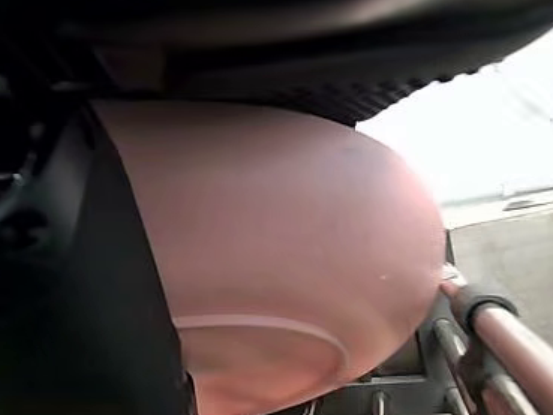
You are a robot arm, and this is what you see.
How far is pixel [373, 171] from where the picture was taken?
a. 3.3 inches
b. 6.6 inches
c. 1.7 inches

a

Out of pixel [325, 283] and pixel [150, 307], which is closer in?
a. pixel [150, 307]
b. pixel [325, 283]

a

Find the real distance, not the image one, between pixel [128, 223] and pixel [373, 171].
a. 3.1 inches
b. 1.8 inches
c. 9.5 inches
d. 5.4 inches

b

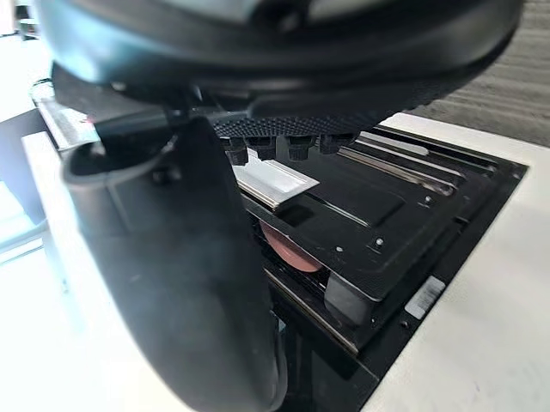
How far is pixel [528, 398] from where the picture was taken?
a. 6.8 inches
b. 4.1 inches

a

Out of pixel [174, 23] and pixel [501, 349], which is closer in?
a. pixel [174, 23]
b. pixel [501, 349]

a

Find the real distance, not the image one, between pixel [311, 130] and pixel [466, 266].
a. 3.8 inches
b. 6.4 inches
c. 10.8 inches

c

